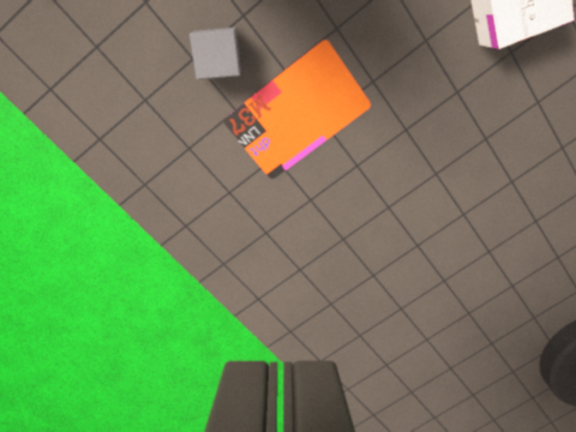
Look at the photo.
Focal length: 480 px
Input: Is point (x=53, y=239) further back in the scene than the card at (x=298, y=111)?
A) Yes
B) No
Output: A)
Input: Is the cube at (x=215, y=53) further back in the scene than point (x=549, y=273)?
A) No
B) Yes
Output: A)
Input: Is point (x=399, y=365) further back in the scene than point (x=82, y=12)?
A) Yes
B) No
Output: A)
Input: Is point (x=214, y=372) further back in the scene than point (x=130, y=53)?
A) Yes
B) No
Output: A)
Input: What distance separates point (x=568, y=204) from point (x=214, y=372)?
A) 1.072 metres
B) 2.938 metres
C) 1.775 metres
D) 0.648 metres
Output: A)
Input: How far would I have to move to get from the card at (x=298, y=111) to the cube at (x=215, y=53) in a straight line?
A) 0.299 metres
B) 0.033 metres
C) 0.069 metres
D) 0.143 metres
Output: C)
